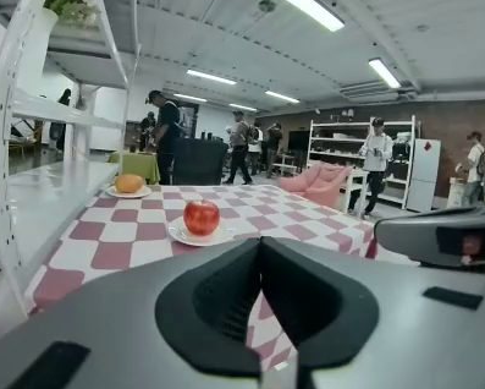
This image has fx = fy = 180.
Looking at the spot at (125,260) and the apple at (201,215), the camera sits closer to the spot at (125,260).
Relative to the camera, the spot at (425,132) sits at a depth of two hundred ninety-three centimetres.
The camera's distance to the spot at (341,141) comes out to four hundred fifty-three centimetres.
Out of the spot at (287,24) and the spot at (216,135), closest to the camera is the spot at (287,24).
Given the spot at (215,53) and the spot at (322,181), the farther one from the lens is the spot at (215,53).
The segment joining the spot at (322,181) and the apple at (201,215) has a length of two hundred sixteen centimetres.
The spot at (425,132) and the spot at (125,260) sit about five hundred thirty-five centimetres from each other.
